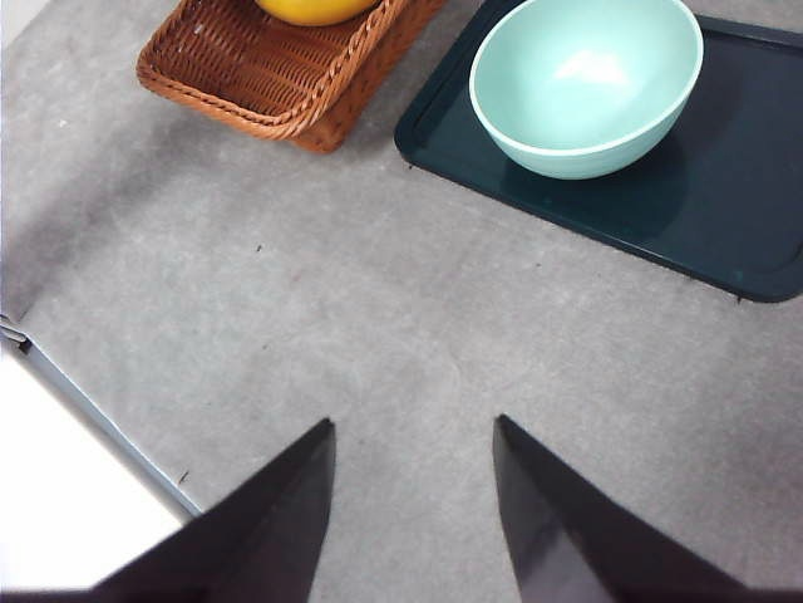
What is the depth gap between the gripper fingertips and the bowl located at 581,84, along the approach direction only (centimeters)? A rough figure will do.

Approx. 28 centimeters

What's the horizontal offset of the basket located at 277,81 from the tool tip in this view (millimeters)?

107 millimeters left

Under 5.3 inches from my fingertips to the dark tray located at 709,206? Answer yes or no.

No

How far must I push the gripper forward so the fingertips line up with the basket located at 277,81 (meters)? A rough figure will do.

Approx. 0.38 meters

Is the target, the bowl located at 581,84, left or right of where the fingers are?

Right

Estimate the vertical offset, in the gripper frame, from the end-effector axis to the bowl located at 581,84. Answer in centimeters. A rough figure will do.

7 centimeters up

